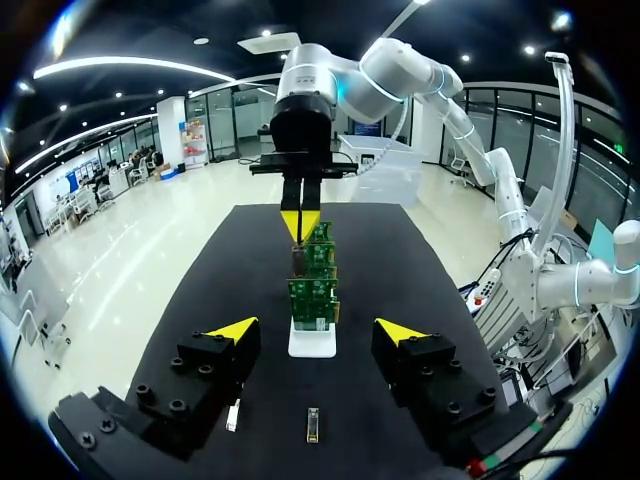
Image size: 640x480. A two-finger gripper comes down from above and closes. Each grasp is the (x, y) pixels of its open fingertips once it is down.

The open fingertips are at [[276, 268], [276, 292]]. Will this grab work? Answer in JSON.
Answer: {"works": false, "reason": "misses"}

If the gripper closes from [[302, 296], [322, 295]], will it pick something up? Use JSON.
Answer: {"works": false, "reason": "too_narrow"}

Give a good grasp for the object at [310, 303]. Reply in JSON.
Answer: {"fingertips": [[283, 297], [340, 293]]}

